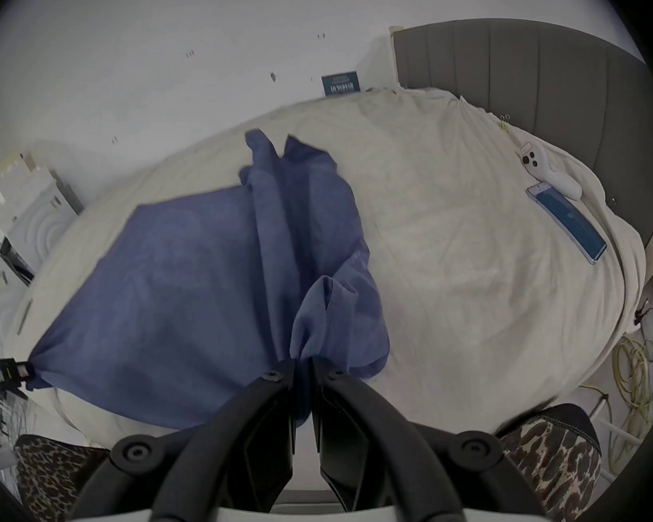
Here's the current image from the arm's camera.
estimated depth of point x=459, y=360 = 0.15 m
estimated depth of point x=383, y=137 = 0.39 m
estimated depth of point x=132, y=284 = 0.25 m
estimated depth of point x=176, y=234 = 0.31 m
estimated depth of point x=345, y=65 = 0.82 m
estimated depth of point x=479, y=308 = 0.17 m
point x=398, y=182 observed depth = 0.30 m
